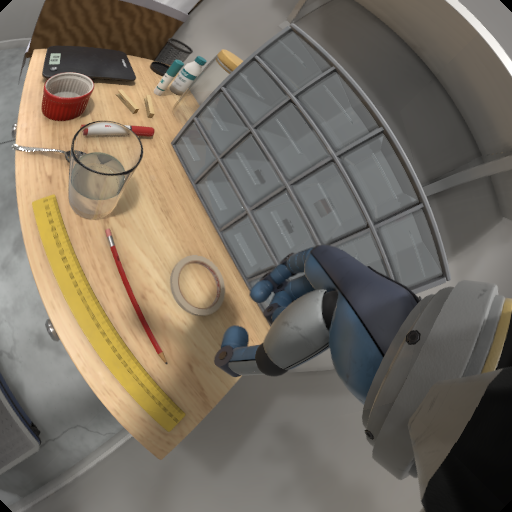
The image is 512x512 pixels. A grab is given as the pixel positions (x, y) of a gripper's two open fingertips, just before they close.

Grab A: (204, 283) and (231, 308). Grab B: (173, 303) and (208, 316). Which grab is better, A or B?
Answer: A

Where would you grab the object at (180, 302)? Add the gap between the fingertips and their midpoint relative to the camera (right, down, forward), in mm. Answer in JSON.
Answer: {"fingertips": [[204, 298], [215, 320]], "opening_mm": 35, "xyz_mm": [-65, 75, 288]}

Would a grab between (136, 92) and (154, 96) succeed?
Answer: No

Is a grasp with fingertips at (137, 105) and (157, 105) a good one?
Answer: Yes

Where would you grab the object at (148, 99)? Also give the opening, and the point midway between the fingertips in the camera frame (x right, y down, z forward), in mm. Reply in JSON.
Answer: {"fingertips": [[138, 108], [157, 108]], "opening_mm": 49, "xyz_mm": [-220, -301, 322]}

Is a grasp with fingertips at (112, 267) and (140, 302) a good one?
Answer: No

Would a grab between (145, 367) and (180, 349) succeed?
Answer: No

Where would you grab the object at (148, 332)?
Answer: [[116, 301], [142, 287]]

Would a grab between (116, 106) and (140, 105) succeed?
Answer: Yes

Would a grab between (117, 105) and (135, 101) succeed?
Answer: Yes

